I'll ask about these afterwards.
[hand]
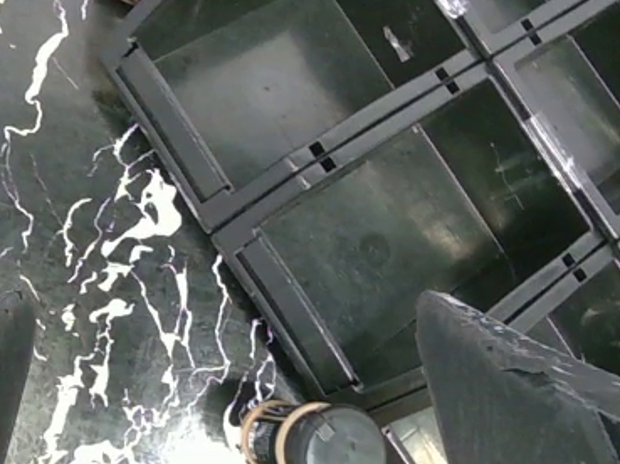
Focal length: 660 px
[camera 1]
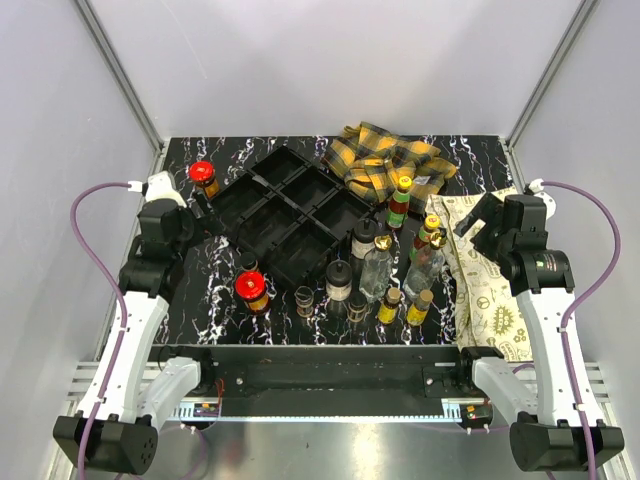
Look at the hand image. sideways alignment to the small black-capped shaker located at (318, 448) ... 3.5 centimeters right.
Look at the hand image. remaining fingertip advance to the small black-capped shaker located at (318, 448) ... 1.9 centimeters.
